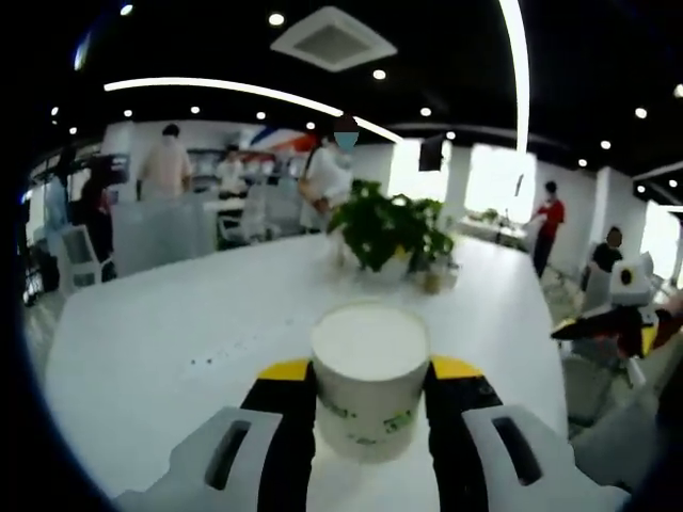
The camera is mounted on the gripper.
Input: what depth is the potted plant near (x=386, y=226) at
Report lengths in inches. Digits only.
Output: 22.5
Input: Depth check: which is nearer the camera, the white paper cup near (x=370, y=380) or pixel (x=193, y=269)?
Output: white paper cup near (x=370, y=380)
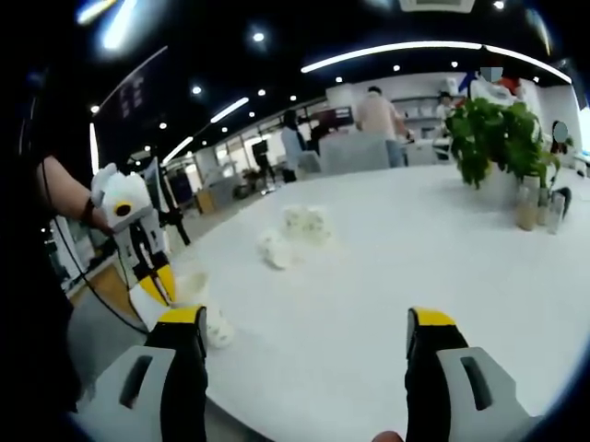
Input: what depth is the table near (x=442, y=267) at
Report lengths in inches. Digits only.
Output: 10.1
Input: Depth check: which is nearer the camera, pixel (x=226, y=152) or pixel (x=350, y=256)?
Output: pixel (x=350, y=256)
